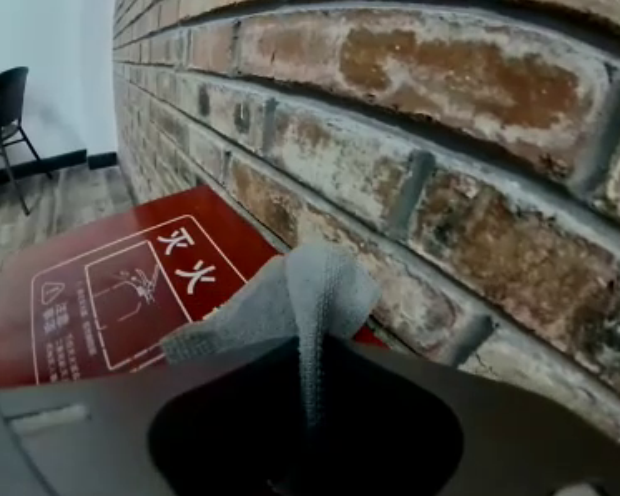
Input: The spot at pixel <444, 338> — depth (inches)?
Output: 4.9 inches
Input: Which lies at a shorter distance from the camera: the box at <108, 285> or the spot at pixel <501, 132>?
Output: The spot at pixel <501, 132>
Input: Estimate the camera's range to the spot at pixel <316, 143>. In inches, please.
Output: 5.6 inches
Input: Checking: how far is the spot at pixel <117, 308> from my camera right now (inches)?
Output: 4.7 inches
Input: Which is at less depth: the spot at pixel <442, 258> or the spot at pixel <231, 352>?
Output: The spot at pixel <231, 352>
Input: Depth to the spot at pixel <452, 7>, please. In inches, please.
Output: 2.5 inches
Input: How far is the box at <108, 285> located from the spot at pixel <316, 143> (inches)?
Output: 6.1 inches
